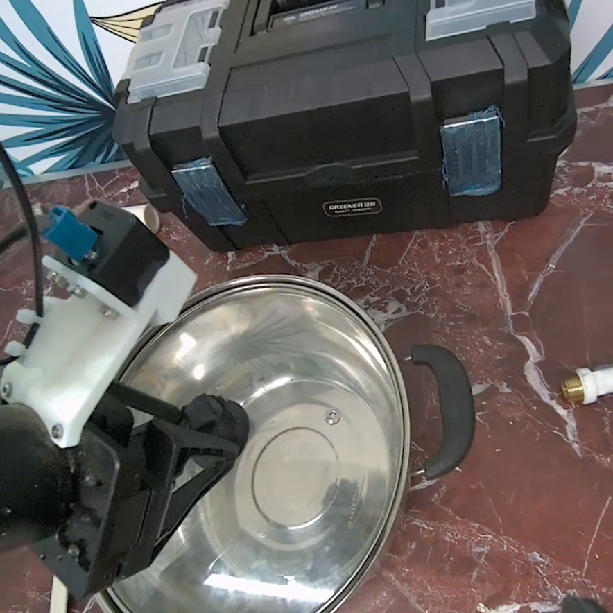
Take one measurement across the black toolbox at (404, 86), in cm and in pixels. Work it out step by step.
Physical span: about 38.6 cm
Opposite edges: (117, 118), (569, 68)
Span in the image = sqrt((569 - 117)^2 + (118 - 68)^2) = 455 px
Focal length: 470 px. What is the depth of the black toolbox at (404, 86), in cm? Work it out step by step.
Depth = focal length * physical span / span in the image = 470 * 38.6 / 455 = 39.9 cm
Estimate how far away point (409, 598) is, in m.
0.373
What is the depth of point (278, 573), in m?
0.404
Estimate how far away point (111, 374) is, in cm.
20.6
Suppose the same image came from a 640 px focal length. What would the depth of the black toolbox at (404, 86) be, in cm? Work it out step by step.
Depth = focal length * physical span / span in the image = 640 * 38.6 / 455 = 54.3 cm
